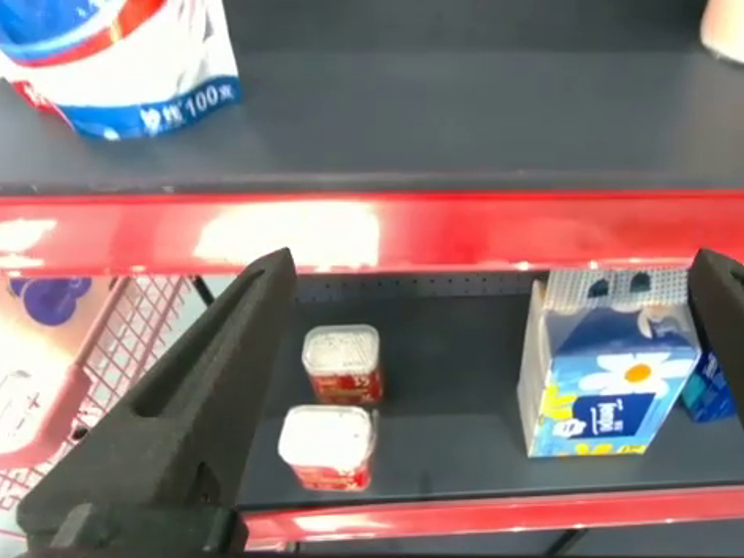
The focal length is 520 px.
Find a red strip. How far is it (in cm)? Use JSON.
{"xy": [580, 229], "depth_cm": 26.0}
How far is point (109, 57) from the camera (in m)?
0.25
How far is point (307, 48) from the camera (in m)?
0.35
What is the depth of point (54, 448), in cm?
41.7
